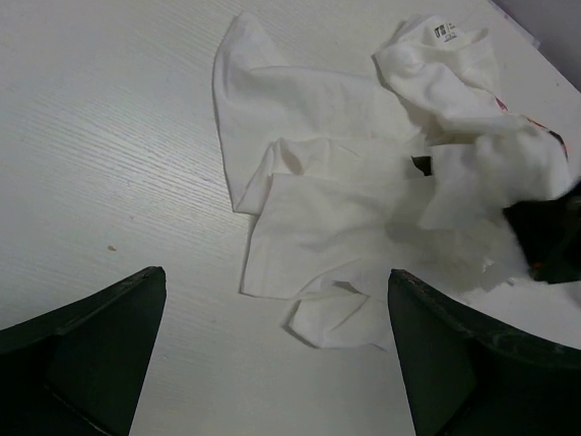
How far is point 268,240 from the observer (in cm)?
38.8

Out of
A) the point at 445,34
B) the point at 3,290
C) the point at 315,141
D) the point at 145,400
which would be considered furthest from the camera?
the point at 445,34

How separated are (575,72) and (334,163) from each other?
1.686 feet

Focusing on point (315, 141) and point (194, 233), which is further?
point (315, 141)

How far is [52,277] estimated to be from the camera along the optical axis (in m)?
0.307

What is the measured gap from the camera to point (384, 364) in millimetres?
450

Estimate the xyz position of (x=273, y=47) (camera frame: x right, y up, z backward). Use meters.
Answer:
(-0.016, 0.170, -0.401)

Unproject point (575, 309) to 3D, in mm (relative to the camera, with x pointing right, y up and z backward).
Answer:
(463, -148, -637)

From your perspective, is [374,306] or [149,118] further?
[374,306]

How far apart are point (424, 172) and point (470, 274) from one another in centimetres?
13.3

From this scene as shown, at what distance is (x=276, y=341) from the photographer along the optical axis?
1.280ft

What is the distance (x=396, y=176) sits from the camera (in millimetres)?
461

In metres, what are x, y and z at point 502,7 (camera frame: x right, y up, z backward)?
(0.308, 0.305, -0.585)

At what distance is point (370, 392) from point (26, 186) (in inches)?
15.37

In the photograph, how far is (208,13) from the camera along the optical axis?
0.375 m

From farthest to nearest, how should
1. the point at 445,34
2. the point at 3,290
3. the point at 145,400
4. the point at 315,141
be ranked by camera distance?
the point at 445,34 > the point at 315,141 > the point at 145,400 > the point at 3,290

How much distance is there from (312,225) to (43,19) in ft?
0.939

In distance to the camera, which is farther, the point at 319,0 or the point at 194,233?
the point at 319,0

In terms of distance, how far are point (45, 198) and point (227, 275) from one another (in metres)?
0.161

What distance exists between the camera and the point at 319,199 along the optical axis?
411 millimetres

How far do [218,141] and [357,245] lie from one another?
18.3cm

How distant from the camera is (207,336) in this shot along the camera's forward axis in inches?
14.16

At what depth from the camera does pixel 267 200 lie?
15.30 inches
